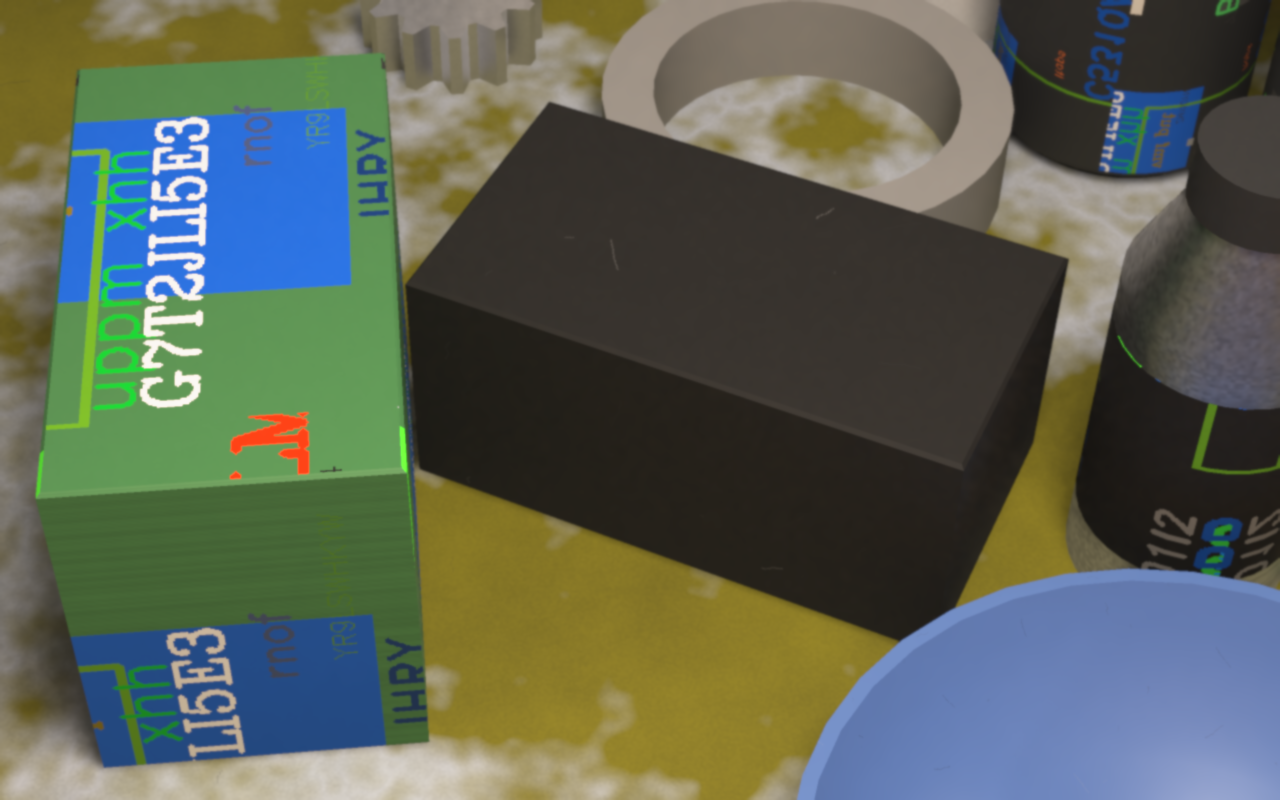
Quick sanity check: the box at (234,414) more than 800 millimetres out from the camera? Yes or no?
no
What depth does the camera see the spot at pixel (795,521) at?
477 millimetres
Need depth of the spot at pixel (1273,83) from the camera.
565 millimetres
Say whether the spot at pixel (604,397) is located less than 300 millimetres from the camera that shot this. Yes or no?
no
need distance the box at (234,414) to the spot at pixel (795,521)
121 millimetres
